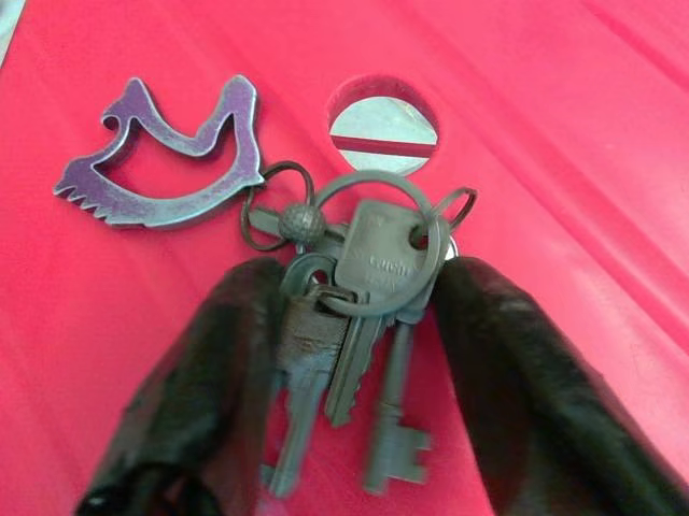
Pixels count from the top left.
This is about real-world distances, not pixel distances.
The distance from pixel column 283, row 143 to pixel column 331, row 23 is 0.045 metres.
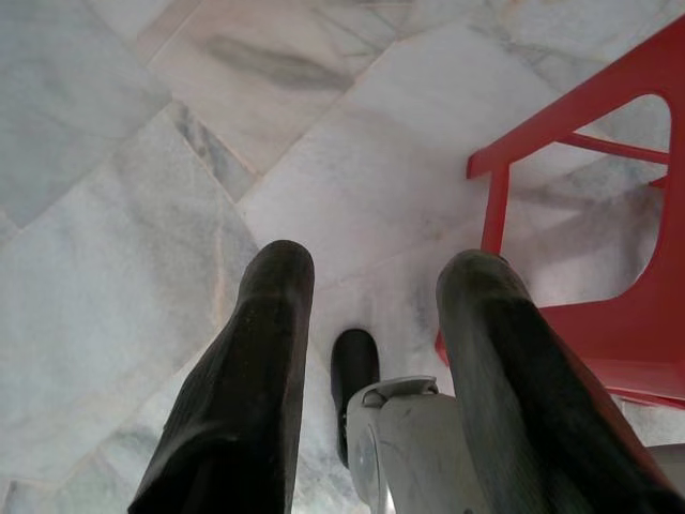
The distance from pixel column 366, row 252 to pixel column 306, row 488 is 0.355 metres.
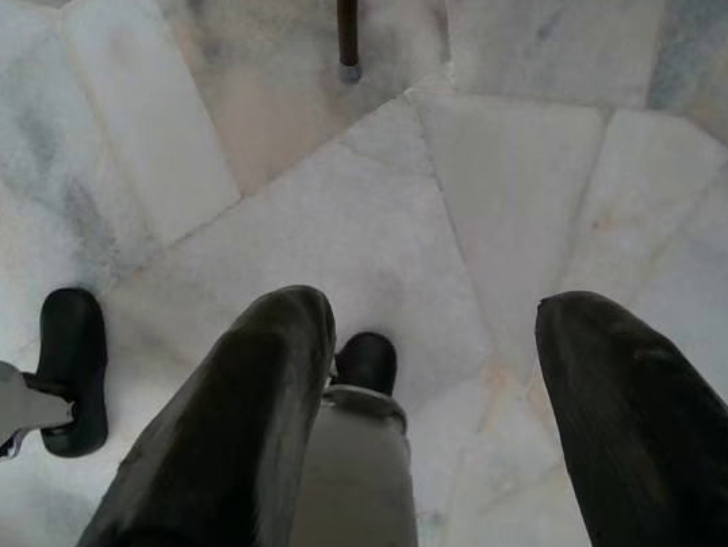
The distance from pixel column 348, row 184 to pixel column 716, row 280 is 0.464 metres.
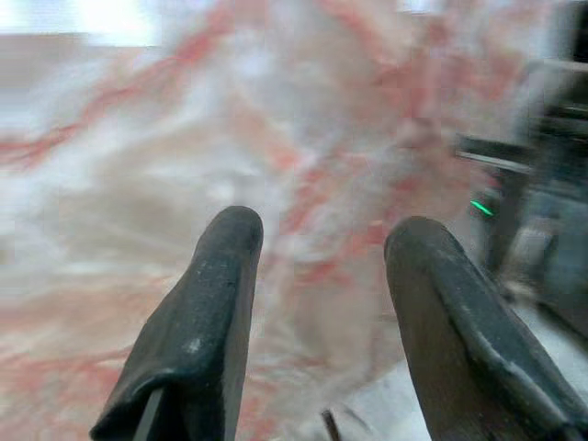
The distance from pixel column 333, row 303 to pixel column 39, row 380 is 0.322 metres.
